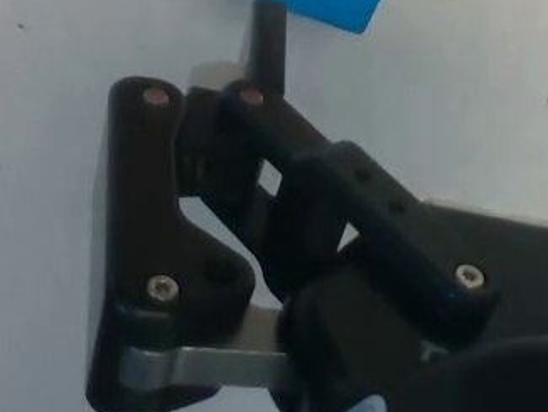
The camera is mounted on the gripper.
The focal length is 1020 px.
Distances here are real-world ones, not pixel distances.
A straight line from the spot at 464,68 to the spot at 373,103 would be 37 mm long.
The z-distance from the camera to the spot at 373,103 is 393 mm.
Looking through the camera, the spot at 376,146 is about 405 mm away.
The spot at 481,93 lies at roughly 389 mm from the camera.
